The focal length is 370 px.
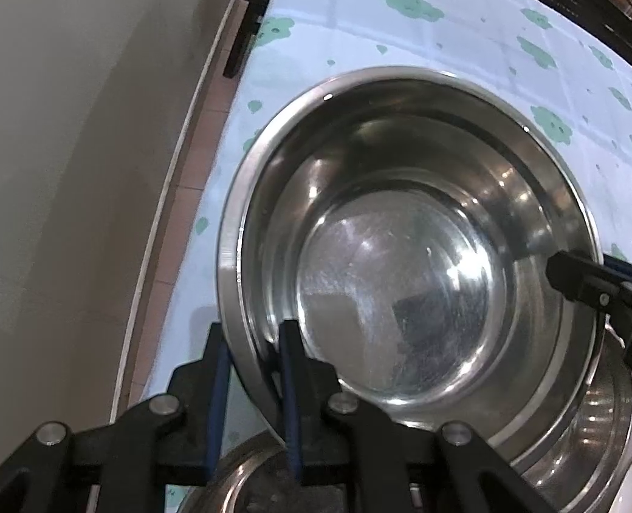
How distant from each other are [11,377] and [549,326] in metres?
0.564

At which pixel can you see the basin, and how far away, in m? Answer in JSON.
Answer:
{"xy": [411, 249], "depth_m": 0.189}

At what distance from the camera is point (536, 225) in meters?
0.174

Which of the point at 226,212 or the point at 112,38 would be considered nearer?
the point at 226,212

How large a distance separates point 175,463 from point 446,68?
387 mm

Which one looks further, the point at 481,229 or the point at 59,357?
the point at 59,357

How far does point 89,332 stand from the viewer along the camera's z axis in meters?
0.597

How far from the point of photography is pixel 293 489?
0.529 ft

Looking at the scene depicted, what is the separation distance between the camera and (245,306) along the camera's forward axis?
11.3cm

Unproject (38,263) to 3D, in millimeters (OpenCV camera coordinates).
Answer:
(-368, 14, 397)

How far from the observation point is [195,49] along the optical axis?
0.884 m

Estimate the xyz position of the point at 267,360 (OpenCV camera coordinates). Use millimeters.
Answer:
(-15, 34, 117)

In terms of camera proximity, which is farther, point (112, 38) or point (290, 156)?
point (112, 38)

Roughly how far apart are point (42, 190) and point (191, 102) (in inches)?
27.93

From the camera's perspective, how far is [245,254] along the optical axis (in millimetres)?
122

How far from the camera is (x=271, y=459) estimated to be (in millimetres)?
161

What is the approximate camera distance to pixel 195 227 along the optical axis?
24.7 centimetres

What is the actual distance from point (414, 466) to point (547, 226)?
15.3 cm
